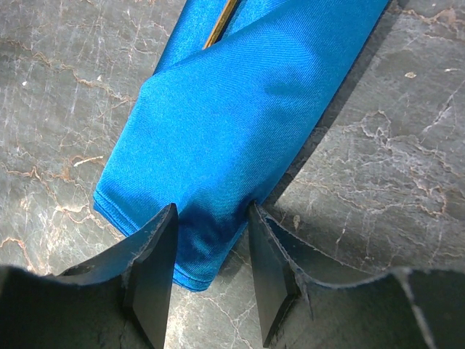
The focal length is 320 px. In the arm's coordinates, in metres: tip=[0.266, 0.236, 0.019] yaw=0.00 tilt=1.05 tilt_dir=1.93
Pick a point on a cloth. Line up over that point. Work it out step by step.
Cloth: at (234, 99)
Where the gripper would land: (213, 210)
Gap right in the picture: about 0.017 m
Gap up in the picture: about 0.048 m
Picture right, in the arm's axes = (cos(yaw), sin(yaw)) = (cos(0.00), sin(0.00)) = (1.000, 0.000)
Picture up, in the arm's axes = (-sin(yaw), cos(yaw)) = (0.000, 1.000)
Move = gap right * picture right + gap up * picture up = 0.017 * (1.000, 0.000) + 0.048 * (0.000, 1.000) = (0.017, 0.048) m
Goal = tip + move = (0.266, 0.236) + (0.017, 0.048) = (0.283, 0.284) m
Length of the move = sqrt(0.017^2 + 0.048^2) = 0.051 m
Lined up to begin with (within 0.02 m)? 0.051 >= 0.02, so no
